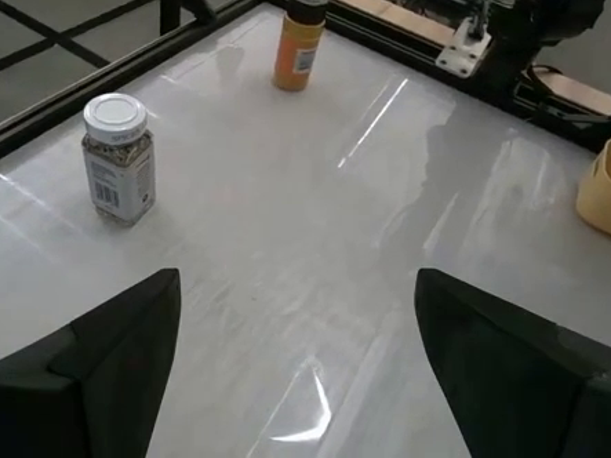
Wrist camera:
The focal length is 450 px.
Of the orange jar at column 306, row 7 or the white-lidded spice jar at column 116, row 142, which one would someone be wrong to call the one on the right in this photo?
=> the white-lidded spice jar
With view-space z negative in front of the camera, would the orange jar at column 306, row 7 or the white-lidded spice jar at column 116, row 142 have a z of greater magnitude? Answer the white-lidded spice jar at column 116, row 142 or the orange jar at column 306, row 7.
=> the orange jar
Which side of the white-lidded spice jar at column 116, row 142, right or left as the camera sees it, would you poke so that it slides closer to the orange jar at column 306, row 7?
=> left
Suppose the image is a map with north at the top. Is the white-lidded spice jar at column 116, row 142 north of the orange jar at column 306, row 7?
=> no
